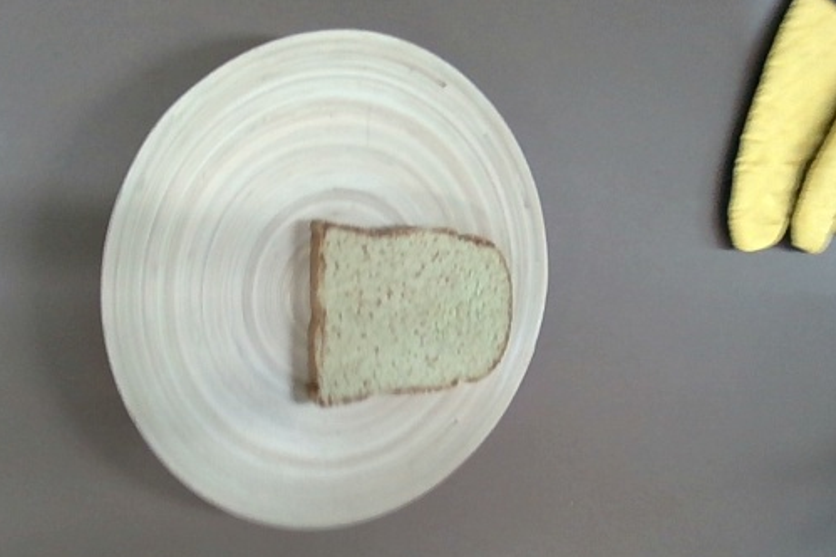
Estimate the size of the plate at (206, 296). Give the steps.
Actual size: about 30.0 cm
Edges: (127, 410), (520, 147)
Apparent size = sqrt((520 - 127)^2 + (410 - 147)^2) = 473 px
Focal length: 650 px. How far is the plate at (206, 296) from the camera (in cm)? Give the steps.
Depth = focal length * actual size / apparent size = 650 * 30.0 / 473 = 41.2 cm
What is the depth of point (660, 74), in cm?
53.4
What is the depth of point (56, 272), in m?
0.358
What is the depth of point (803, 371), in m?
0.746
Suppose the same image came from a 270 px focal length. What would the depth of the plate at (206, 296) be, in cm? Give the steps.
Depth = focal length * actual size / apparent size = 270 * 30.0 / 473 = 17.1 cm
